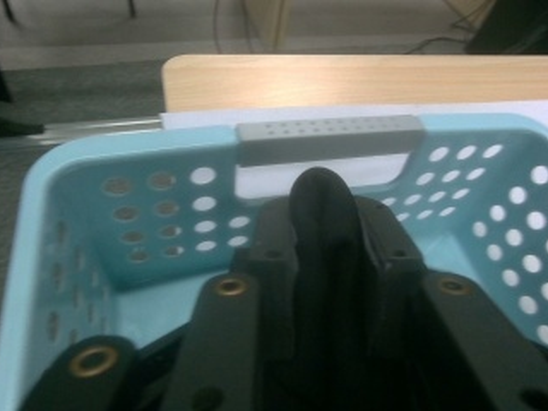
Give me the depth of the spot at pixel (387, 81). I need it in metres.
0.353
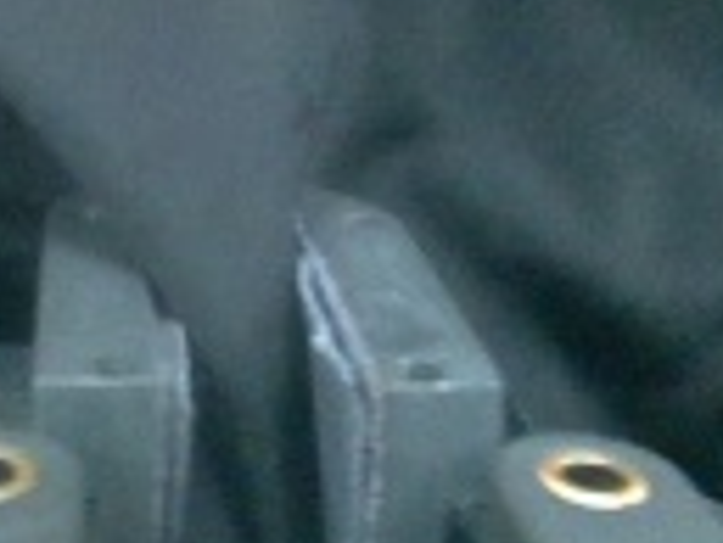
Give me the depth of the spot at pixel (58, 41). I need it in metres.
0.093
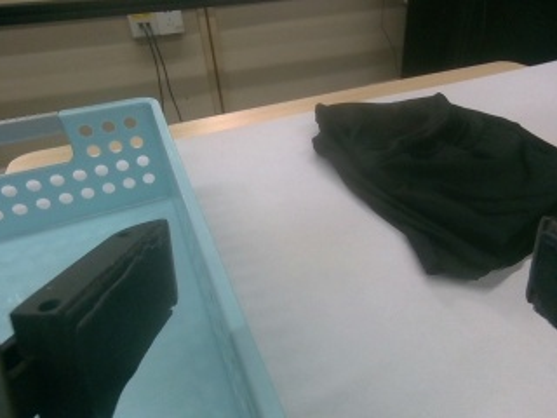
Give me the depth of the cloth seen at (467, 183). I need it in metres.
0.278
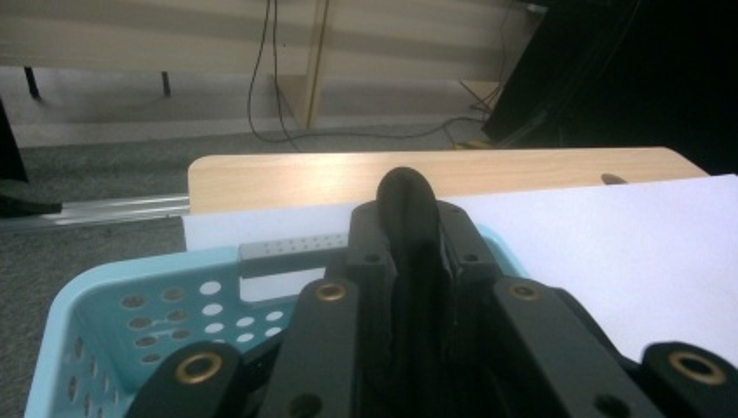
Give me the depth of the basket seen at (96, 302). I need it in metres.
0.147
